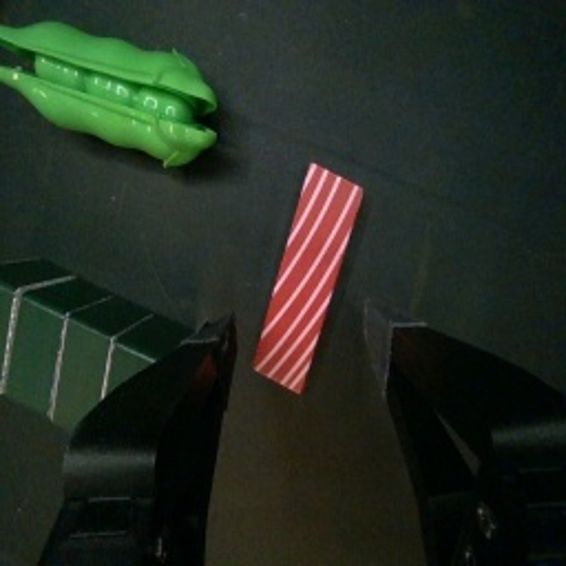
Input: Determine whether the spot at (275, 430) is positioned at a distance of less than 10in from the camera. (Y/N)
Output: Y
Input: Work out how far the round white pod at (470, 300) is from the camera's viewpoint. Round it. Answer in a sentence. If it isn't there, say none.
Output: none
